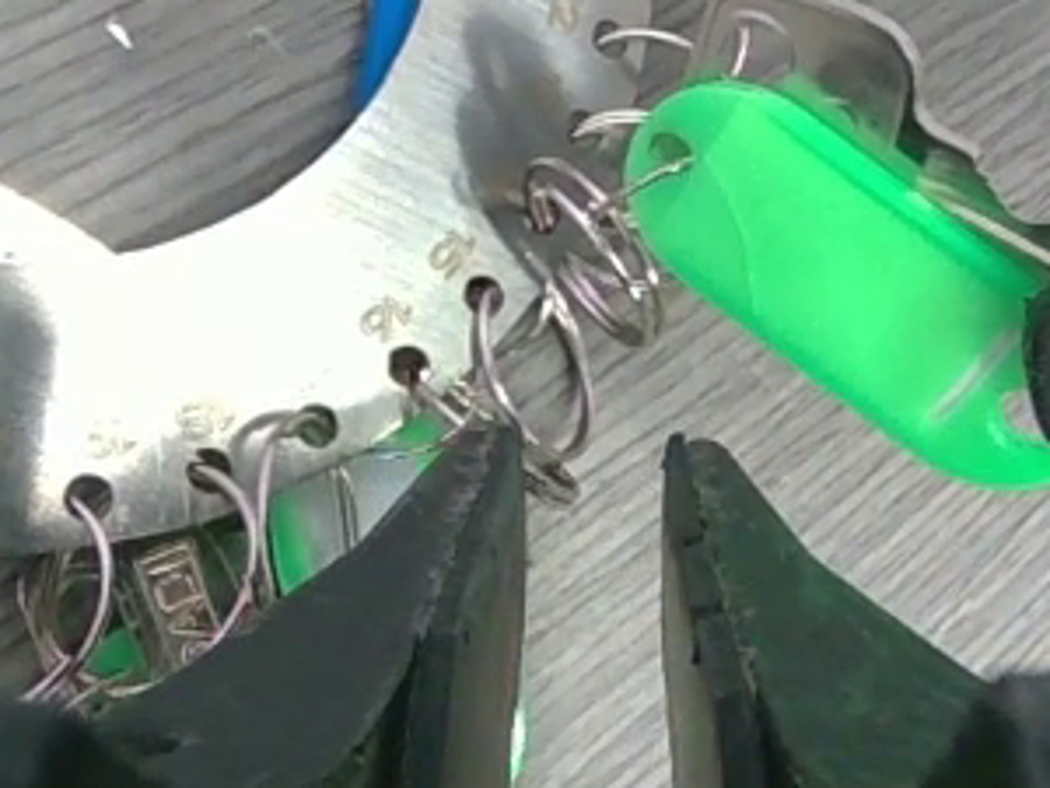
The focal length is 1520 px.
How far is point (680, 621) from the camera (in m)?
0.108
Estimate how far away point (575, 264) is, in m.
0.174
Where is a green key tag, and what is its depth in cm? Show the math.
Position in the image: (803, 236)
Edges: (642, 123), (1019, 391)
Apparent span = √((1019 - 642)² + (391 - 123)²) = 463 px
True span ≈ 3.9 cm
Depth = focal length × true span / apparent span = 1520 × 3.9 / 463 = 12.8 cm
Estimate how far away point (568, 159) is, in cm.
17.4
